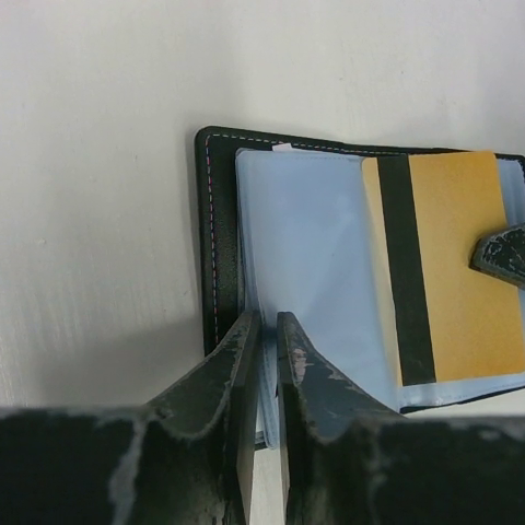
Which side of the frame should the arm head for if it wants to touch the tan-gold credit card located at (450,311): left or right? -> right
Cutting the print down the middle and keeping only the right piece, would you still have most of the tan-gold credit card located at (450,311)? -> yes
